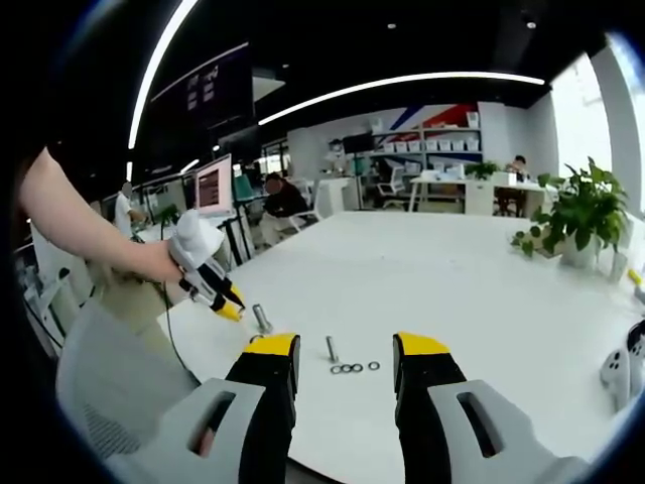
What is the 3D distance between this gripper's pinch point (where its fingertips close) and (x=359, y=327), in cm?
29.1

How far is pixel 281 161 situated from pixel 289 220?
435.2 cm

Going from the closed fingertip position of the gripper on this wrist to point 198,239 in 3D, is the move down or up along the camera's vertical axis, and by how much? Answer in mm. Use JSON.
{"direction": "up", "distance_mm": 58}

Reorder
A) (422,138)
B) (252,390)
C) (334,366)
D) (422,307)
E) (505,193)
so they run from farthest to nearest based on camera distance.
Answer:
(422,138) > (505,193) > (422,307) > (334,366) > (252,390)

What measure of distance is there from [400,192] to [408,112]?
7.500 feet

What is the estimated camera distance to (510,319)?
0.310 metres

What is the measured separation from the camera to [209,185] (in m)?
0.808

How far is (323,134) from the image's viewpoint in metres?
5.693

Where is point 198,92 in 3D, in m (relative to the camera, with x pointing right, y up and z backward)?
(-0.567, 0.598, -0.552)

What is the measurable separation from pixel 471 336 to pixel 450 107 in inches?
223.50

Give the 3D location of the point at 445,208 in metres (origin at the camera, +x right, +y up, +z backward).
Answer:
(2.129, 0.663, -3.860)

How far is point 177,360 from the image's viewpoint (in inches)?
12.01

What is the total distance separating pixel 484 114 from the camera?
351.3cm

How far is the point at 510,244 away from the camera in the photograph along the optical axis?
55.3cm

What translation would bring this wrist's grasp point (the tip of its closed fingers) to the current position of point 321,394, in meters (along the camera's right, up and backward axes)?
(-0.037, -0.174, -0.130)

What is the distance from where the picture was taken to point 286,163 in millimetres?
6091

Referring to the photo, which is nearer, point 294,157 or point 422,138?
point 422,138

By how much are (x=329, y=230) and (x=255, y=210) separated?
2.372 m

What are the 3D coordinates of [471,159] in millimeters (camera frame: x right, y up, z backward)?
(3100, 1920, -4064)

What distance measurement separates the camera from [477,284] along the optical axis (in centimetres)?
44.6

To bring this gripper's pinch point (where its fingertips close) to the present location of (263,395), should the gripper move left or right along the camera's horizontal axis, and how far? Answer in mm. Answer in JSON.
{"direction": "left", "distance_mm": 37}

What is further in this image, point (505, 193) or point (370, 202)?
point (370, 202)

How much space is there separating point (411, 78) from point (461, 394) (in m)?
4.647

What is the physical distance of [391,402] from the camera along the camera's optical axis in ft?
0.753

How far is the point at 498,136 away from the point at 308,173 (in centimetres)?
528.3

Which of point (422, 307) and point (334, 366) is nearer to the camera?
point (334, 366)

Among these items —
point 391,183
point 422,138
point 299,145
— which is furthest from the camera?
point 299,145
